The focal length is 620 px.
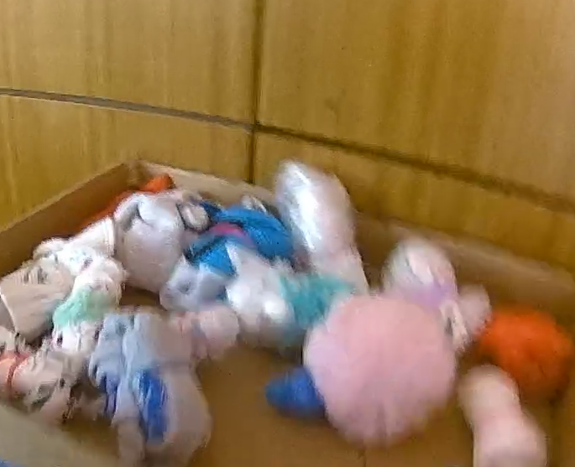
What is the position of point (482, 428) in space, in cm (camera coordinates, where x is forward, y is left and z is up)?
(25.3, -8.5, -8.1)

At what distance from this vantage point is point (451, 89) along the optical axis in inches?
12.40

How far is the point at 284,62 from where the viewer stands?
1.140ft

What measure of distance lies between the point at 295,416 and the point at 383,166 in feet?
0.511

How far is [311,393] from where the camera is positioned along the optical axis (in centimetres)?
26.0

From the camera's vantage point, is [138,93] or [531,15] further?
[138,93]

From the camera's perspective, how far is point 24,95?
16.76 inches

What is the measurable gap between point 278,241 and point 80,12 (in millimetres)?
204

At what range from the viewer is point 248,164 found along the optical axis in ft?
1.260

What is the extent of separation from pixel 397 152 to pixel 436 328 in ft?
0.383

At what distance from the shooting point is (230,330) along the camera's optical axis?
0.291 metres

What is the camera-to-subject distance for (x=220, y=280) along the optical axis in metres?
0.306

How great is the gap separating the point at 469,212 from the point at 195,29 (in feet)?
0.618

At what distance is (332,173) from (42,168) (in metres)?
0.221

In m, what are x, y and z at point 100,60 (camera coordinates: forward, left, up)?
(0.388, 0.119, 0.116)

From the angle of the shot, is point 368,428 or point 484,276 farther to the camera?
point 484,276

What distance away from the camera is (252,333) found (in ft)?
0.971

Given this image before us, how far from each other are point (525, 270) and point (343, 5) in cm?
17.5

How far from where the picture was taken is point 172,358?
24.1 centimetres

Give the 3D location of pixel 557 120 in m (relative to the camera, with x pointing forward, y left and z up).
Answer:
(0.299, -0.137, 0.062)

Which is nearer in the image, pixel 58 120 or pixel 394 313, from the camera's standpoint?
pixel 394 313
